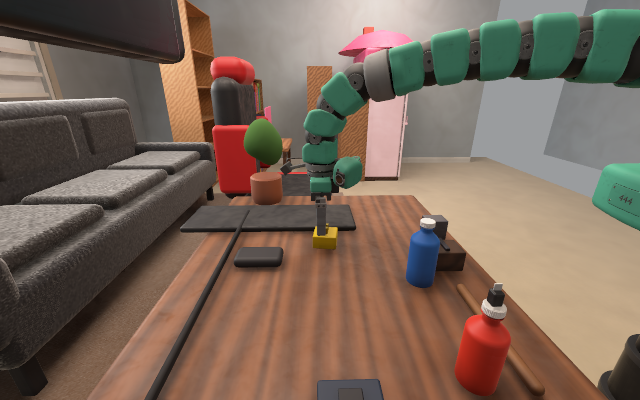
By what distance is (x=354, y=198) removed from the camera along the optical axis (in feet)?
3.47

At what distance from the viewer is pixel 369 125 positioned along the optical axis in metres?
3.48

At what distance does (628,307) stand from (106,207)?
2975mm

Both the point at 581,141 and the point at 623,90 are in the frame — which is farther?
the point at 581,141

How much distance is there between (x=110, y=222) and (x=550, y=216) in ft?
11.51

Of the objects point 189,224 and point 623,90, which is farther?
point 623,90

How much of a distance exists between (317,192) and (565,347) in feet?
4.95

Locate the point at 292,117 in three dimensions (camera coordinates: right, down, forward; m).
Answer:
(-0.425, -1.275, 4.380)

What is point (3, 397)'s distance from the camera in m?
1.10

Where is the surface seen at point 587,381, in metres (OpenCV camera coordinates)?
(0.371, 0.252, 0.393)

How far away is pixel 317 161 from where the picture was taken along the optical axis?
0.64m

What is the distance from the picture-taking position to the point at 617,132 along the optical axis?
4.01 meters

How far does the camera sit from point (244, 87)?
62.88 inches

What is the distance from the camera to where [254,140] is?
2.956 feet

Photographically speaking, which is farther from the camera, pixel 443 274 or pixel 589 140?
pixel 589 140

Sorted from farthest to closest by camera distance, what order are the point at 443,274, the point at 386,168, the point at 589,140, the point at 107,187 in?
the point at 589,140
the point at 386,168
the point at 107,187
the point at 443,274

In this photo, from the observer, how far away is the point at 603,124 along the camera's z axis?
13.795 ft

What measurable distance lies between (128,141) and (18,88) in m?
0.95

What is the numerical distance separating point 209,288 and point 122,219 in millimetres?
1343

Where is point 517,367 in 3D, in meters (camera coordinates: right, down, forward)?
(0.277, 0.235, 0.398)

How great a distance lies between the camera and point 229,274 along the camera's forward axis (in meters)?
0.62

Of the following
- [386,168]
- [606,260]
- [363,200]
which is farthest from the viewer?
[386,168]

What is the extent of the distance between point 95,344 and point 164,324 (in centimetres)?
123.4
